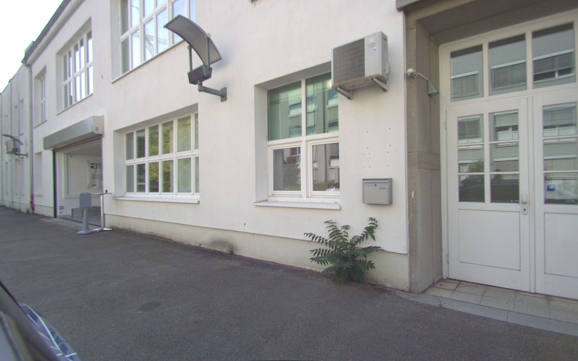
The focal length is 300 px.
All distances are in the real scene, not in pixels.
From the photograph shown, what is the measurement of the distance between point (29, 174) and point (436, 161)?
837 inches

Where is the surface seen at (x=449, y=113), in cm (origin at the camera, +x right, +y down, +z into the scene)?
(227, -89, 414)

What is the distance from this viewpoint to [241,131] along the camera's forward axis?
564 centimetres

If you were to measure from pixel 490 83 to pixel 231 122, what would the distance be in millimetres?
4186

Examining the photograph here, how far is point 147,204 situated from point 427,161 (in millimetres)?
7098

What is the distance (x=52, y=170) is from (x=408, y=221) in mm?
16541

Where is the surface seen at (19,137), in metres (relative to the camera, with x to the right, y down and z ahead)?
(-16.76, -2.57, 18.99)

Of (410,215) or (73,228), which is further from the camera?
(73,228)

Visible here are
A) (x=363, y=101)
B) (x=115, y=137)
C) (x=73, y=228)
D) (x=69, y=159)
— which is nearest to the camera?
(x=363, y=101)

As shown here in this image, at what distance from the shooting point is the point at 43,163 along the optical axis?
15536 mm

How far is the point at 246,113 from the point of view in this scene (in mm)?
5563

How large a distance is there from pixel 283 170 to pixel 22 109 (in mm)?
21666

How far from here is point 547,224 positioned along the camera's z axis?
3.48 meters

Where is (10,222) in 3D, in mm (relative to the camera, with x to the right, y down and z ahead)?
(-12438, 1881, 13611)

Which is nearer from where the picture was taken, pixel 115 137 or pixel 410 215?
pixel 410 215

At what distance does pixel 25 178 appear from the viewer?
17.8m

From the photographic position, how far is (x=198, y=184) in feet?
21.4

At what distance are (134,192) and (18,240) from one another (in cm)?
317

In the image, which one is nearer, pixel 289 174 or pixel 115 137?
pixel 289 174

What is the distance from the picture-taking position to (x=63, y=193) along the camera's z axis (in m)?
14.5

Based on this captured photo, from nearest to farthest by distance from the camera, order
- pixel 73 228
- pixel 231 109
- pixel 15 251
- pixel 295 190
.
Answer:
pixel 295 190 → pixel 231 109 → pixel 15 251 → pixel 73 228

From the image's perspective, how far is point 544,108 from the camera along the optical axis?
3517 mm

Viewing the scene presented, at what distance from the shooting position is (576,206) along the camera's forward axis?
10.9 ft
